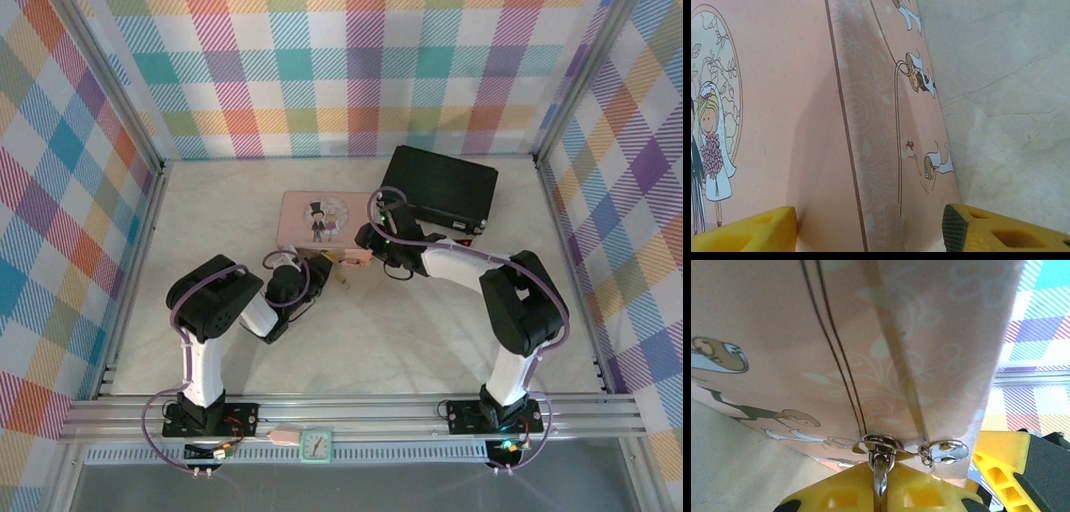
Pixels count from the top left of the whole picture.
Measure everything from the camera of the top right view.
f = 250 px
Query: left or right for the pink box near (776, 100)
Result: left
Query: How much further along its pointing direction must the tool tip go to reach the level of the pink box near (776, 100)?
Result: 0.027 m
